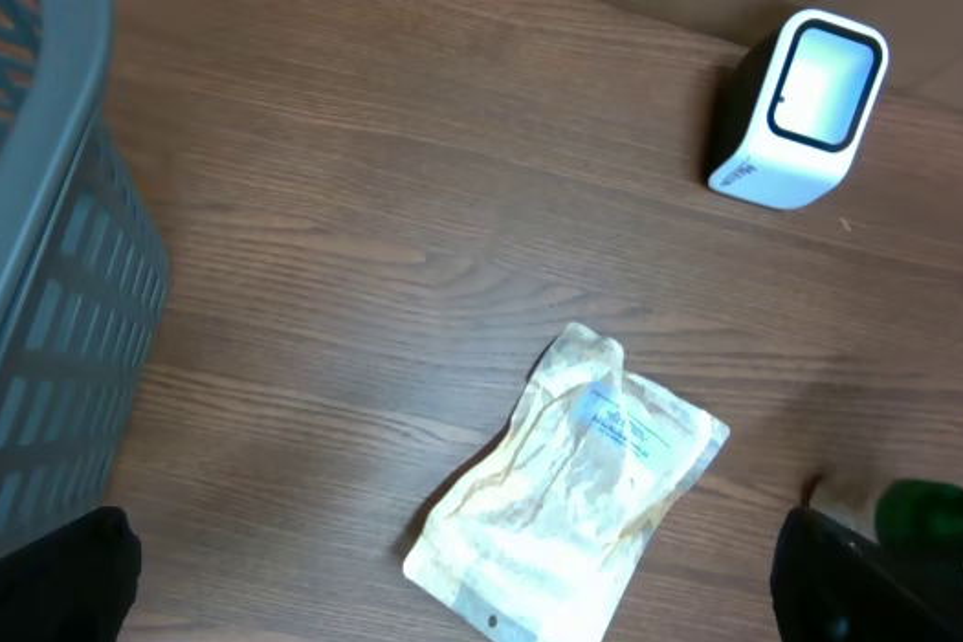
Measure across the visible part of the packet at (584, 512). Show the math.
Real size ~ 12.3 cm
Endpoints: (496, 449), (640, 553)
Size in pixels = sqrt((640 - 496)**2 + (553 - 449)**2) = 178 px
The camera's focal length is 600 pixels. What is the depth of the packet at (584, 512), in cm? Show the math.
Depth = focal length * real size / size in pixels = 600 * 12.3 / 178 = 41.5 cm
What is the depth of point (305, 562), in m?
0.41
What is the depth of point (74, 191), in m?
0.22
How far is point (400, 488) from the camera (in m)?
0.43
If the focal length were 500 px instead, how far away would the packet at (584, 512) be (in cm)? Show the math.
Depth = focal length * real size / size in pixels = 500 * 12.3 / 178 = 34.6 cm
